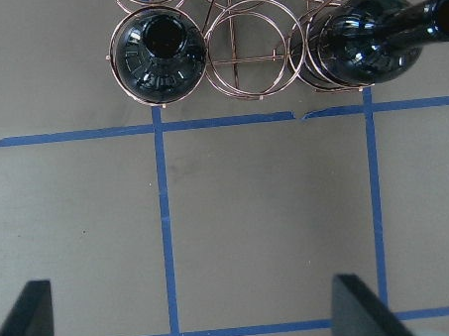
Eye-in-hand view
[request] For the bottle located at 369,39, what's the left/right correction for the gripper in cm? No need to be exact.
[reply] 15 right
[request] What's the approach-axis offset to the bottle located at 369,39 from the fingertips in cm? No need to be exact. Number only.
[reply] 19
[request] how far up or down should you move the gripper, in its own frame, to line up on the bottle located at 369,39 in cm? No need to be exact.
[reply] 10 up
